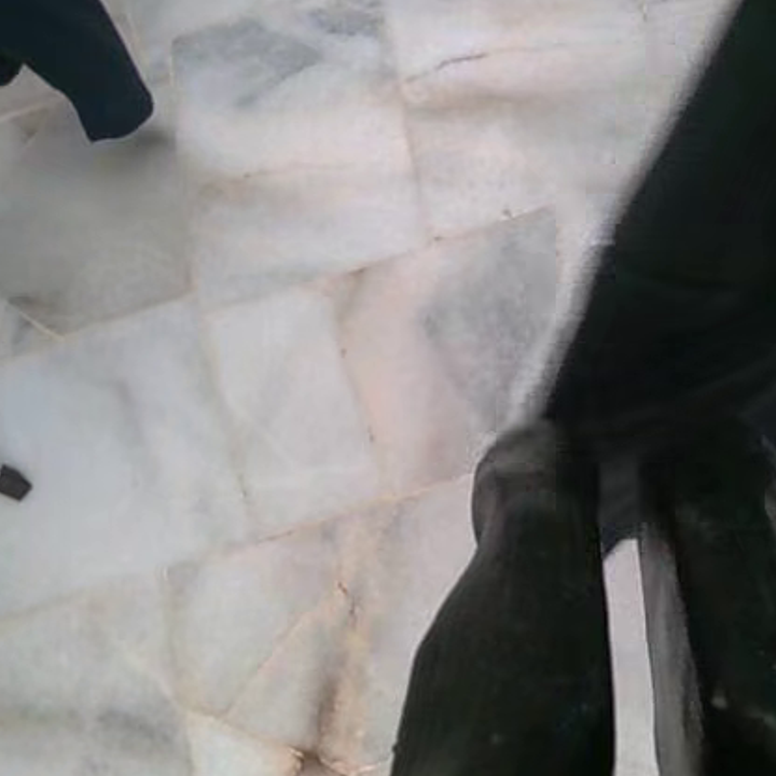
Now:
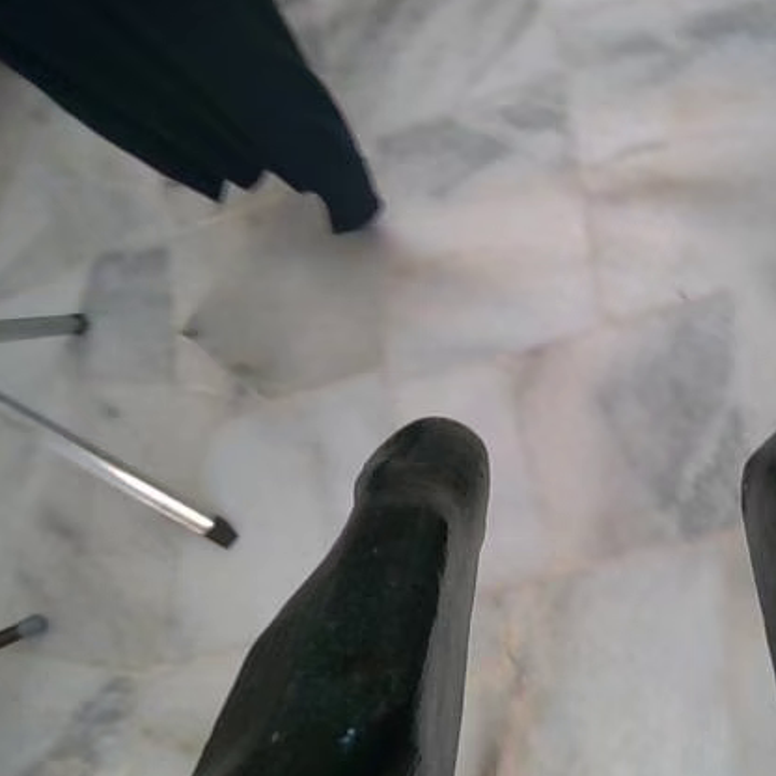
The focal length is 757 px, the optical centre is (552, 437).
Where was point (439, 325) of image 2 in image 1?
[251, 247]
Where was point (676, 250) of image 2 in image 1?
[499, 167]
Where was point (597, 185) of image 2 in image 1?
[417, 97]
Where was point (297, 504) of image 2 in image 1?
[100, 447]
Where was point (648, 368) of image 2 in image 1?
[474, 288]
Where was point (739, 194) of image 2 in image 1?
[562, 109]
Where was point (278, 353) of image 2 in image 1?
[67, 281]
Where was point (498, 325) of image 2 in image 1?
[316, 247]
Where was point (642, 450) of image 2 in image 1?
[470, 372]
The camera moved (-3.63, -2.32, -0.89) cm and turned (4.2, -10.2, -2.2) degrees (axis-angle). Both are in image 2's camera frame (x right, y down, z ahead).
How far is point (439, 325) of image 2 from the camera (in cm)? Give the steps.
Same point in image 1: (251, 247)
Lens distortion: small
Without the rotation = (251, 247) rotated by (-4.2, 10.2, 2.2) degrees = (407, 305)
Parallax in x = 407 - 439 = -32 px
Pixels from centre = 407 - 552 = -145 px
Depth = (focal length × move right - pixels from centre × move ahead) / parallax = (757 × (-3.63) - (-145) × (-0.89)) / (-32) = (-2747.91 - 129.05) / (-32) = -2876.96 / (-32) = 89.9 cm
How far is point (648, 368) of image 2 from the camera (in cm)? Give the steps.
Same point in image 1: (474, 288)
Lens distortion: small
Without the rotation = (474, 288) rotated by (-4.2, 10.2, 2.2) degrees = (614, 345)
Parallax in x = 614 - 648 = -34 px
Pixels from centre = 614 - 552 = 62 px
Depth = (focal length × move right - pixels from centre × move ahead) / parallax = (757 × (-3.63) - 62 × (-0.89)) / (-34) = (-2747.91 - (-55.18)) / (-34) = -2692.73 / (-34) = 79.2 cm
